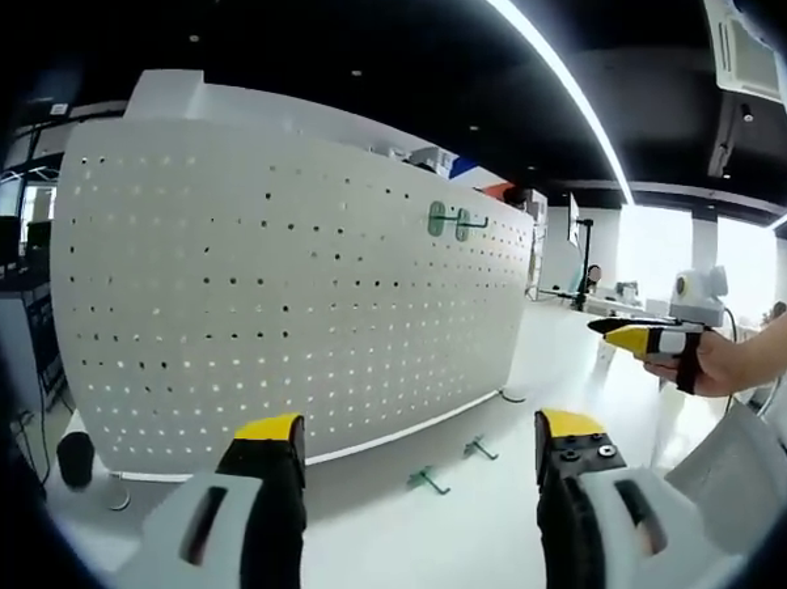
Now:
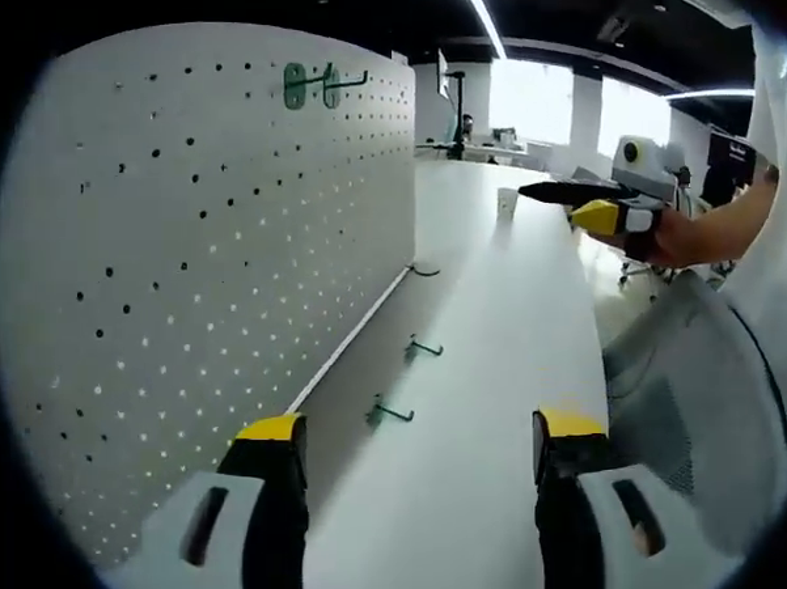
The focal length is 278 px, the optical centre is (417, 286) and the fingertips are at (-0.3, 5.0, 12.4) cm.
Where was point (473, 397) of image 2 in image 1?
[506, 498]
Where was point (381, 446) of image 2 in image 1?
[411, 503]
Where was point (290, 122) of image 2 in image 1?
[428, 243]
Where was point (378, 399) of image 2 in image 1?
[426, 469]
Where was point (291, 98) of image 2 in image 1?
[433, 227]
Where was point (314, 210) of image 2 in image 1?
[429, 313]
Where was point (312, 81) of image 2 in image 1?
[448, 219]
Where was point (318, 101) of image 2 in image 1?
[451, 234]
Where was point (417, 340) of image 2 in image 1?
[479, 442]
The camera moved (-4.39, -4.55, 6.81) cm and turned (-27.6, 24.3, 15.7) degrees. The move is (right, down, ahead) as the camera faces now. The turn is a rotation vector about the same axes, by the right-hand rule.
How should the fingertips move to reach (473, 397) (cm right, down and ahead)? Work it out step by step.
Match in image 1: (506, 498)
Lens distortion: too large to triangulate
Estimated depth ≈ 29.5 cm
Right of the camera ≈ 6.4 cm
Down from the camera ≈ 12.6 cm
From the fingertips = (right, down, depth) − fingertips = (6.4, 12.6, 29.5) − (-0.3, 5.0, 12.4) = (6.7, 7.6, 17.1) cm
Is that point where the fingertips would close? no
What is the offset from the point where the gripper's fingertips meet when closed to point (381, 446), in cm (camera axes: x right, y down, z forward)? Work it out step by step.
Match in image 1: (411, 503)
Lens distortion: too large to triangulate
Estimated depth ≈ 24.3 cm
Right of the camera ≈ -3.5 cm
Down from the camera ≈ 16.0 cm
From the fingertips = (right, down, depth) − fingertips = (-3.5, 16.0, 24.3) − (-0.3, 5.0, 12.4) = (-3.2, 11.0, 11.9) cm
Is that point where the fingertips would close? no
